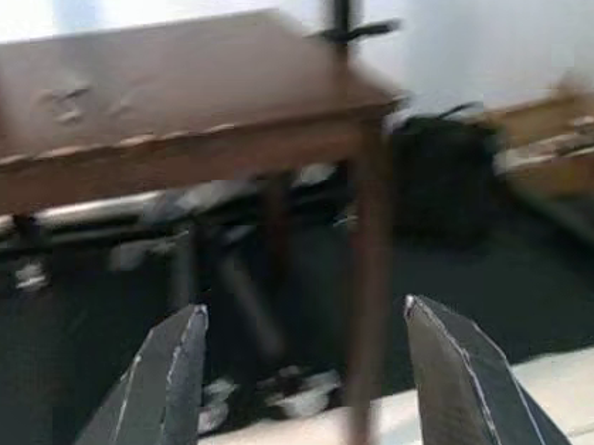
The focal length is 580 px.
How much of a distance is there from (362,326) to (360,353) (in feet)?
0.166

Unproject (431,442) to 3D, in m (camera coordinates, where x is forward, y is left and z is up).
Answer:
(0.099, -0.023, -0.038)

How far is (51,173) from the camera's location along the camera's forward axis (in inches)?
23.41

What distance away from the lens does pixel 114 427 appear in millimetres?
76

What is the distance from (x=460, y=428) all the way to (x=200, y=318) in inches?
1.97

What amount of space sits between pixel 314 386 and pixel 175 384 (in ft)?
3.231

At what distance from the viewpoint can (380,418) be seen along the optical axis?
105.9 centimetres

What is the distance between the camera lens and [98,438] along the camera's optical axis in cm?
7.5

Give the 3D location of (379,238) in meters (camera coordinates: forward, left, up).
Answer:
(0.761, -0.106, -0.021)

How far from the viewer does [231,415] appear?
1.059 meters

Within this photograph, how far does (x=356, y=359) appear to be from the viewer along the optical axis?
33.85 inches

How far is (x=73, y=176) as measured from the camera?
603 millimetres

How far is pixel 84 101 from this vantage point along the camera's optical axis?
0.739 meters

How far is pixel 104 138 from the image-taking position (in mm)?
612

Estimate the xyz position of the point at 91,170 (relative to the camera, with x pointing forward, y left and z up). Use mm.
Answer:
(605, 219, 55)
